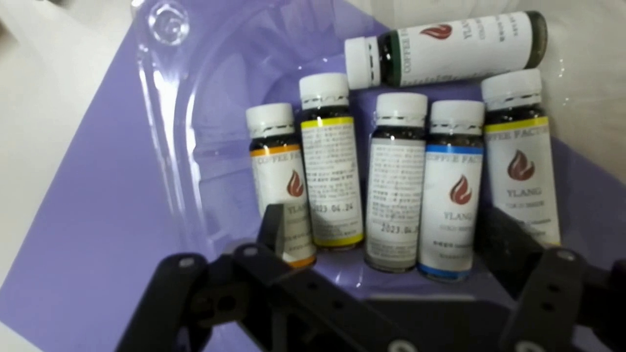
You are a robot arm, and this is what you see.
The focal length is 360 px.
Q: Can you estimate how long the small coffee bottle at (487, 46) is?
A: 8.0cm.
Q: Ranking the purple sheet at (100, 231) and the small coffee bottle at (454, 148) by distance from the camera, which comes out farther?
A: The purple sheet.
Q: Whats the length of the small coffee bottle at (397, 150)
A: 8.0cm.
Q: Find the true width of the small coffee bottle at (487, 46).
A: 2.3cm.
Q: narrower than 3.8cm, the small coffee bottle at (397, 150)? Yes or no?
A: Yes.
